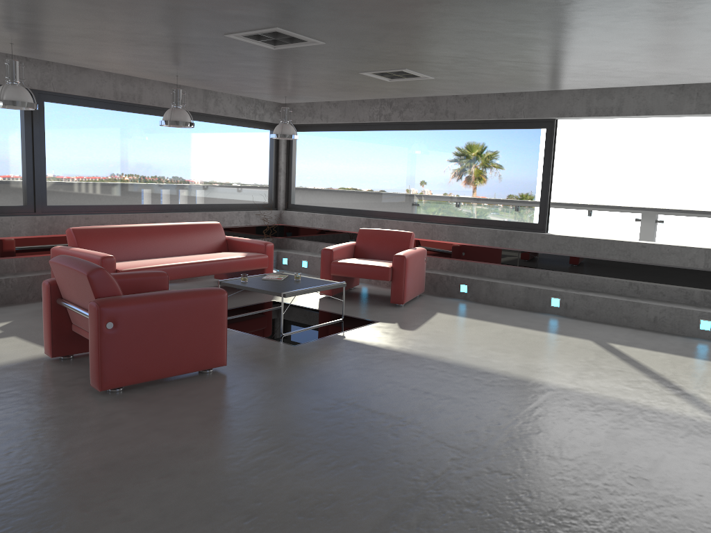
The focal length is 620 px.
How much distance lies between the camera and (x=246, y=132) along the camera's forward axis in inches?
401

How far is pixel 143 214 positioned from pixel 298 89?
9.38 ft

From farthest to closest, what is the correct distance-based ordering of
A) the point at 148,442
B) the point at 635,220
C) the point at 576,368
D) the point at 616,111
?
the point at 635,220 > the point at 616,111 > the point at 576,368 > the point at 148,442

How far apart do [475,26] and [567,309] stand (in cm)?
445

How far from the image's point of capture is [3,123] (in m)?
7.14

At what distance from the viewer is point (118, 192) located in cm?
843

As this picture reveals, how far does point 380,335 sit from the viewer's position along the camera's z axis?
6295 millimetres

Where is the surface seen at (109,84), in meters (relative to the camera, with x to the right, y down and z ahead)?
(-3.19, -2.36, 7.97)

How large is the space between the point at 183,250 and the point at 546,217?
15.8ft

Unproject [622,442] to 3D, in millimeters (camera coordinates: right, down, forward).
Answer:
(1686, 1112, 3890)

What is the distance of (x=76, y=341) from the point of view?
5.08 metres

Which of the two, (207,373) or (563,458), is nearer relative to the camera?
(563,458)

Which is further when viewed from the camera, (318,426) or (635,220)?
(635,220)

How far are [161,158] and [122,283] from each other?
410 centimetres

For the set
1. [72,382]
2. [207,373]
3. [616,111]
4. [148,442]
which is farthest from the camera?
[616,111]

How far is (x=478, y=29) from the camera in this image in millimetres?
4282

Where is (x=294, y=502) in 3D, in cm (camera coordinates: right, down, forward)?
(-30, 115, 301)

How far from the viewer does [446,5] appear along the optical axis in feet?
12.3

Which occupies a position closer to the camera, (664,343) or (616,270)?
(664,343)

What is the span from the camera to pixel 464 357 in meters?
5.63

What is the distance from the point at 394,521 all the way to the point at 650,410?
254cm

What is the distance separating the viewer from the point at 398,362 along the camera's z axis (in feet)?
17.7

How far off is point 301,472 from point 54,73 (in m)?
6.28
